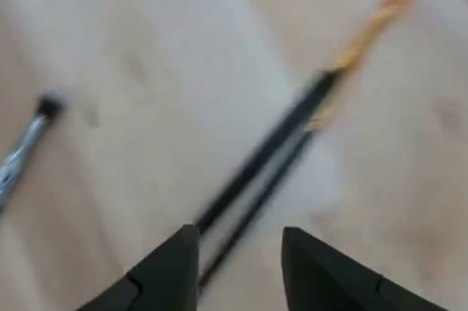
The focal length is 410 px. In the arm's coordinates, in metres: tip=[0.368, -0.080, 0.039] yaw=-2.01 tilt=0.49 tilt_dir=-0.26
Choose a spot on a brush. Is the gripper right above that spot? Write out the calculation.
Brush: at (270, 147)
Going straight down, the gripper lands at: (242, 236)
Error right in the image ≈ 0.012 m
Error up in the image ≈ 0.034 m
Image right, in the arm's axes = (cos(yaw), sin(yaw)) = (cos(-2.01), sin(-2.01)) = (-0.425, -0.905)
Image up, in the arm's axes = (-sin(yaw), cos(yaw)) = (0.905, -0.425)
Move = error right · image right + error up · image up = 0.012 · (-0.425, -0.905) + 0.034 · (0.905, -0.425) = (0.026, -0.025) m
Target = tip + move = (0.368, -0.080) + (0.026, -0.025) = (0.394, -0.105) m
Length of the move = √(0.026² + (-0.025)²) = 0.036 m
Lined up (within 0.02 m)? 0.036 ≥ 0.02, so no
